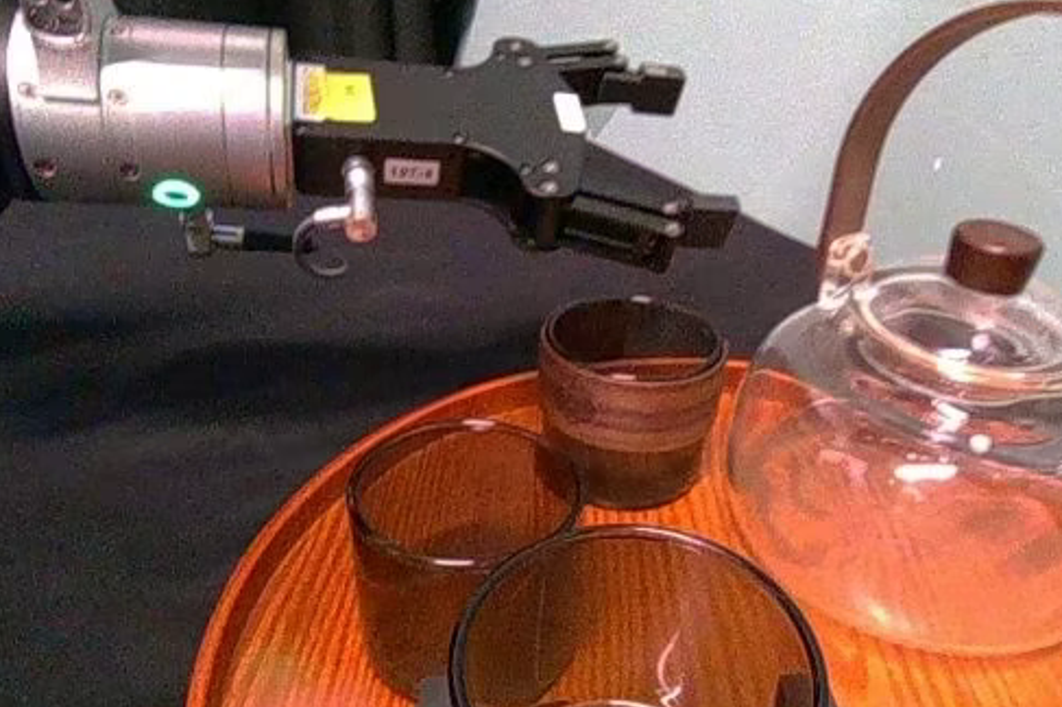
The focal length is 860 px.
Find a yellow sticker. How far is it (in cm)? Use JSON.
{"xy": [330, 94], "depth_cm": 28.5}
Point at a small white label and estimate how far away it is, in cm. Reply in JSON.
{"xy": [402, 171], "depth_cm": 29.3}
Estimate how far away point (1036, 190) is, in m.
0.459
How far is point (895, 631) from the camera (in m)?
0.271
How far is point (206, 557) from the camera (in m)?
0.300
